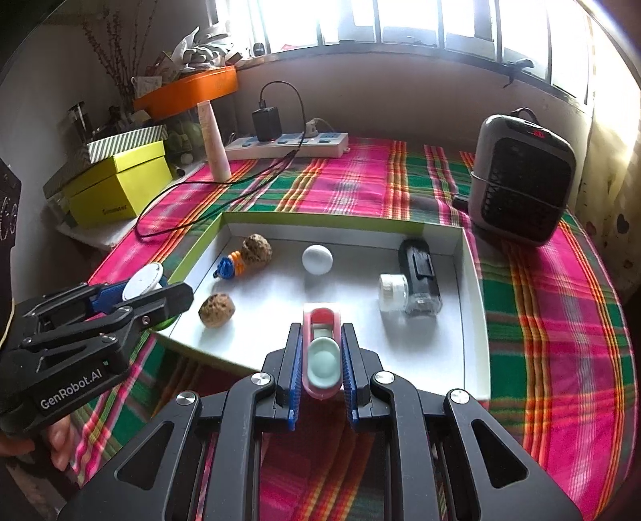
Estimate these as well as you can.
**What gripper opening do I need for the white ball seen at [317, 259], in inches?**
Approximately 1.0 in.

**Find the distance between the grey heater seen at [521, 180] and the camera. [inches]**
The grey heater seen at [521, 180] sits about 6.6 in away.

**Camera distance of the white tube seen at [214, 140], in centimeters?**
Roughly 33.0 cm from the viewpoint.

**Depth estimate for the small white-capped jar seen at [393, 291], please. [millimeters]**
I'd say 165 mm.

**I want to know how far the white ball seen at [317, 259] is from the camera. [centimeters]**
The white ball seen at [317, 259] sits about 20.2 cm away.

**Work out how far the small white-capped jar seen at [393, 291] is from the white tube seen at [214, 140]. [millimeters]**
Around 351 mm, point to point.

